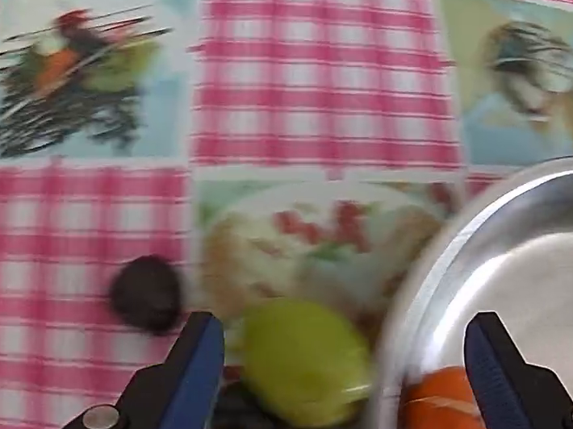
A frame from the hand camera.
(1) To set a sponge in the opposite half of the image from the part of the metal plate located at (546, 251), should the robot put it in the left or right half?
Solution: Left.
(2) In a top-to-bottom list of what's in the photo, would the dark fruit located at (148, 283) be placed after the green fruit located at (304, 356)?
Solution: No.
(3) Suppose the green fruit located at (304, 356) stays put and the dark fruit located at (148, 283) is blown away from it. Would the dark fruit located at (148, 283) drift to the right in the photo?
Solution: No.
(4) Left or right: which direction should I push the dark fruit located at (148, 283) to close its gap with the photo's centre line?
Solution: Right.
